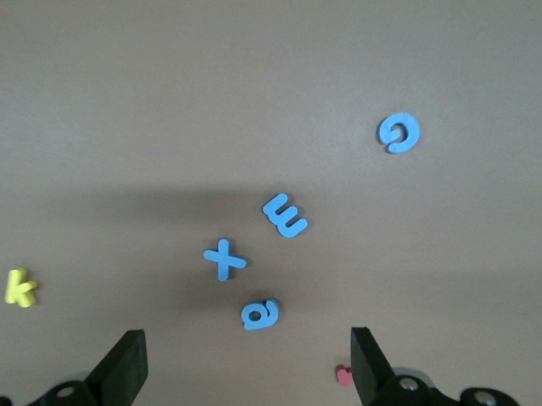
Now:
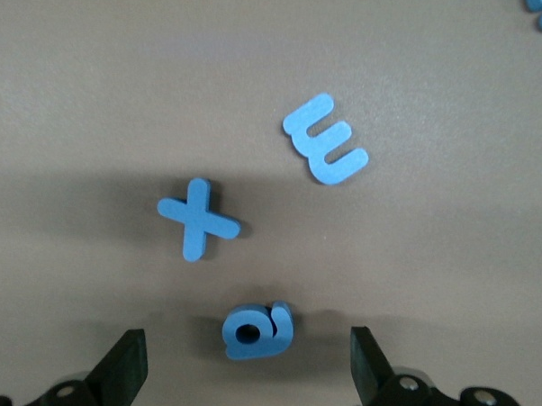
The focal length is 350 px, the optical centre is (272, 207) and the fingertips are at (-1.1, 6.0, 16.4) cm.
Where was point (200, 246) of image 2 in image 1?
[226, 273]
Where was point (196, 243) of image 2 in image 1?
[224, 271]
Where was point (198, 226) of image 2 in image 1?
[225, 263]
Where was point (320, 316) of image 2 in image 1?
[292, 304]
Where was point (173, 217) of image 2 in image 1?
[212, 259]
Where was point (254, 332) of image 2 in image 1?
[258, 315]
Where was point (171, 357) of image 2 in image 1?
[214, 328]
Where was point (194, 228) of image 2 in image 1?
[222, 264]
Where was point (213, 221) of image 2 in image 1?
[232, 259]
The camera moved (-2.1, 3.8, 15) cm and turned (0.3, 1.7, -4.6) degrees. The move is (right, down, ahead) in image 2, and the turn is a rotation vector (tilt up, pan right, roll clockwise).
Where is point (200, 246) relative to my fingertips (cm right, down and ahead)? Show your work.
In image 1: (226, 273)
Lens distortion: small
Corrected for the turn = (226, 273) rotated by (-0.3, -1.7, 4.6) degrees = (210, 271)
Disparity in y = 271 − 246 = 25 px
Pixels from centre = 271 − 207 = 64 px
Depth = (focal length × move down − pixels from centre × move ahead) ÷ disparity = (350 × 3.8 − 64 × 15) ÷ 25 = (1330 − 960) ÷ 25 = 370 ÷ 25 = 14.8 cm
Right of the camera = (x − centre x) × depth ÷ focal length = (200 − 272) × 14.8 ÷ 350 = -3.0 cm
Down from the camera = (y − centre y) × depth ÷ focal length = (246 − 207) × 14.8 ÷ 350 = 1.6 cm
From the fingertips = (right, down, depth) − fingertips = (-3.0, 1.6, 14.8) − (-1.1, 6.0, 16.4) = (-1.9, -4.4, -1.6) cm
Is that point where the fingertips would close? no
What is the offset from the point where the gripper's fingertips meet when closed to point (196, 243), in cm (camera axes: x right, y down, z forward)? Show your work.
In image 1: (224, 271)
Lens distortion: small
Corrected for the turn = (224, 271) rotated by (-0.3, -1.7, 4.6) degrees = (208, 269)
Disparity in y = 269 − 243 = 26 px
Pixels from centre = 269 − 207 = 62 px
Depth = (focal length × move down − pixels from centre × move ahead) ÷ disparity = (350 × 3.8 − 62 × 15) ÷ 26 = (1330 − 930) ÷ 26 = 400 ÷ 26 = 15.4 cm
Right of the camera = (x − centre x) × depth ÷ focal length = (196 − 272) × 15.4 ÷ 350 = -3.3 cm
Down from the camera = (y − centre y) × depth ÷ focal length = (243 − 207) × 15.4 ÷ 350 = 1.6 cm
From the fingertips = (right, down, depth) − fingertips = (-3.3, 1.6, 15.4) − (-1.1, 6.0, 16.4) = (-2.2, -4.4, -1.0) cm
Is that point where the fingertips would close? no
